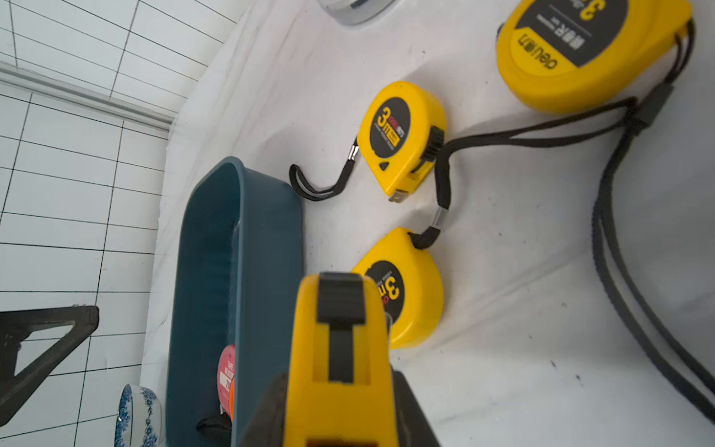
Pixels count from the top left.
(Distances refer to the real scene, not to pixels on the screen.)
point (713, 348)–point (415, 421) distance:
111 mm
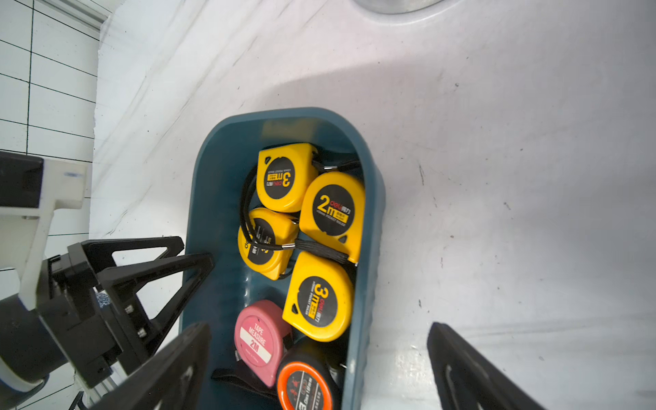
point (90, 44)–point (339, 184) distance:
772 mm
